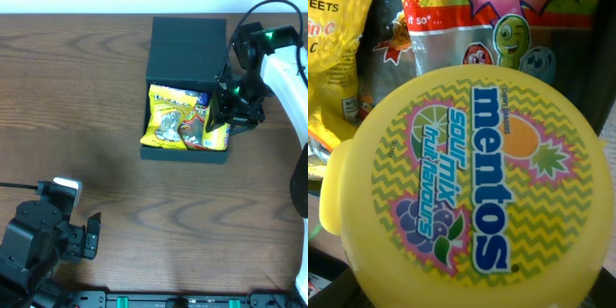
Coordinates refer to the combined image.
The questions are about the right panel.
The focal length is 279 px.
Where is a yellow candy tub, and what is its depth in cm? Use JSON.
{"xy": [472, 188], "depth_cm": 6.4}
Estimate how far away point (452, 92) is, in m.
0.075
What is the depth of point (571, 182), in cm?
6.5
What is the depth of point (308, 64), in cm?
11.1
